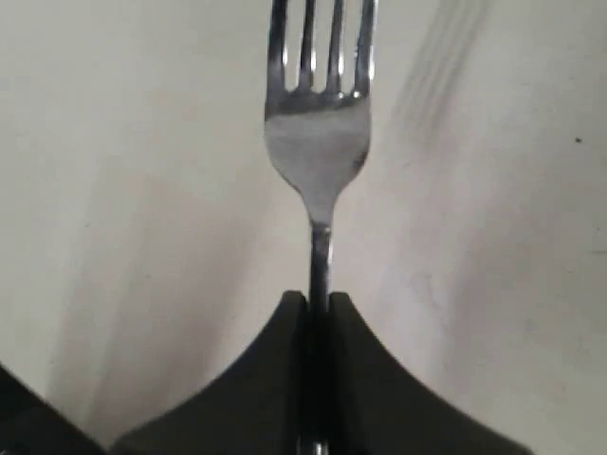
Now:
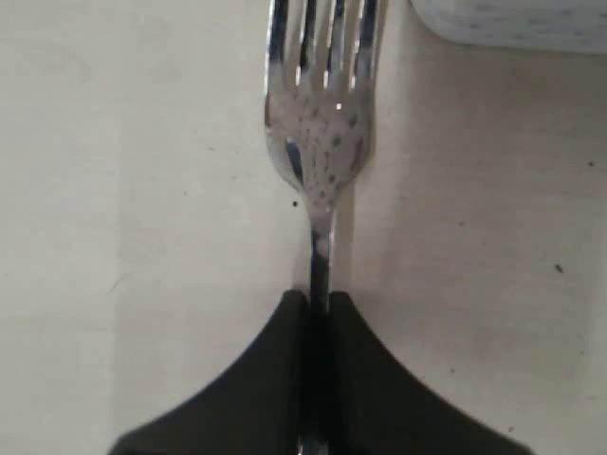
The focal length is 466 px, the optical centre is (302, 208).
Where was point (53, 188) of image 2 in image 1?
[383, 84]
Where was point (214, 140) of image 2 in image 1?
[527, 77]
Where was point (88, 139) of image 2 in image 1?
[424, 54]
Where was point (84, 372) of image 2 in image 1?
[358, 218]
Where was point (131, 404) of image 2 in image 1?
[385, 250]
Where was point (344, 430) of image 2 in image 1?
on the gripper
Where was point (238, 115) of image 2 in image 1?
[555, 62]
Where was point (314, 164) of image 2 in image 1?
moved
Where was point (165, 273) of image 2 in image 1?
[447, 166]
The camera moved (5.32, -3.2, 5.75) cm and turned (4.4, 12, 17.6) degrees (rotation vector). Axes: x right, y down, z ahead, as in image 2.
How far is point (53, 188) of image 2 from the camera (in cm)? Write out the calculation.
Match in image 1: (383, 84)
Lens distortion: small
Without the rotation = (383, 84) rotated by (-4.4, -12, -17.6) degrees = (251, 118)
Disparity in x = 251 - 53 = 198 px
Pixels from centre = 251 - 302 = -51 px
Depth = (focal length * move right - pixels from centre * move ahead) / disparity = (466 * 5.32 - (-51) * 5.75) / 198 = (2479.12 - (-293.25)) / 198 = 2772.37 / 198 = 14.0 cm
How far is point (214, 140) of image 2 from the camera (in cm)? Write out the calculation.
Match in image 1: (527, 77)
Lens distortion: small
Without the rotation = (527, 77) rotated by (-4.4, -12, -17.6) degrees = (375, 79)
Disparity in x = 375 - 214 = 161 px
Pixels from centre = 375 - 302 = 73 px
Depth = (focal length * move right - pixels from centre * move ahead) / disparity = (466 * 5.32 - 73 * 5.75) / 161 = (2479.12 - 419.75) / 161 = 2059.37 / 161 = 12.8 cm
